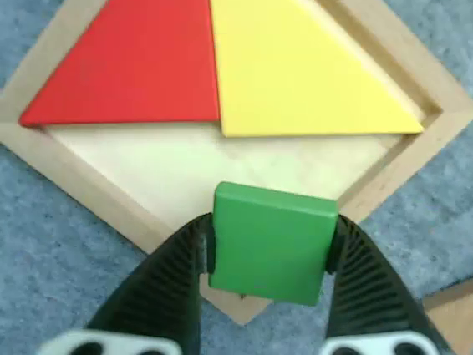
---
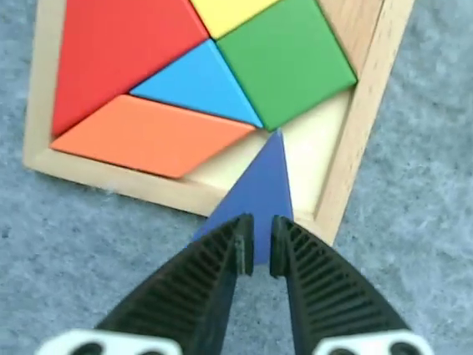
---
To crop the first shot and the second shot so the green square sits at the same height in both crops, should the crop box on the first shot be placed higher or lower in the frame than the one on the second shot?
lower
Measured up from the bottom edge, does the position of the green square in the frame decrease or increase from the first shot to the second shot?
increase
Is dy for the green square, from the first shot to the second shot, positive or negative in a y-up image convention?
positive
